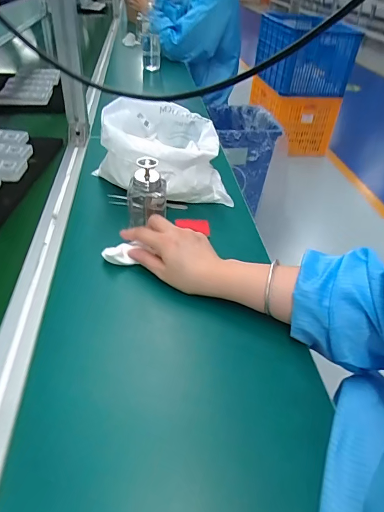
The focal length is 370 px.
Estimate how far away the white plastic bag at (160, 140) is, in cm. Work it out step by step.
Opposite edges: (91, 173), (219, 173)
Real size: about 22.0 cm
Size in the image = 219 - 91 = 128 px
Depth = focal length * real size / size in the image = 370 * 22.0 / 128 = 63.6 cm
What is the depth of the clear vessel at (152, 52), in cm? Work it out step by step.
Opposite edges: (150, 32), (152, 72)
Real size: about 14.3 cm
Size in the image = sqrt((152 - 150)^2 + (72 - 32)^2) = 40 px
Depth = focal length * real size / size in the image = 370 * 14.3 / 40 = 132.3 cm
